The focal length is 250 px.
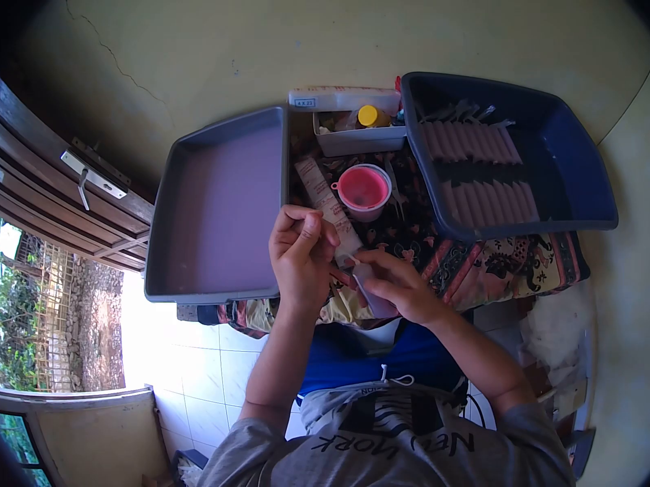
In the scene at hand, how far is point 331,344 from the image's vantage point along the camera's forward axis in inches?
24.44

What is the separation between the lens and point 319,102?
1.473 feet

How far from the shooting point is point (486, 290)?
39.1 cm

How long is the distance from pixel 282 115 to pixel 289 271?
34.4cm

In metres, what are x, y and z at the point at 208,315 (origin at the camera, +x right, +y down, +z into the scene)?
(-0.246, 0.148, 0.467)

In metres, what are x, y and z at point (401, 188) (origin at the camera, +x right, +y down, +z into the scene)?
(0.156, -0.114, 0.483)

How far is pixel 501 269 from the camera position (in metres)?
0.396

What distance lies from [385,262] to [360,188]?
17.5cm

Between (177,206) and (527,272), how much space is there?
729 millimetres

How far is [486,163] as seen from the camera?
460 mm

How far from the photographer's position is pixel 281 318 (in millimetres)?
287

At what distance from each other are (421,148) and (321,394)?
20.55 inches

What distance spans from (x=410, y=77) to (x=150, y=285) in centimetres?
64.0

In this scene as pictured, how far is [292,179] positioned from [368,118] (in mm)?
202

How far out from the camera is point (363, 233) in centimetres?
47.1

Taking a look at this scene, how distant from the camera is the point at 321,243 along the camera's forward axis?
0.896 feet

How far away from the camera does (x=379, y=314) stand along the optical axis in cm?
35.2

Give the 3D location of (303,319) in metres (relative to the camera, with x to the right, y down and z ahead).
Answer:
(-0.026, 0.091, 0.288)
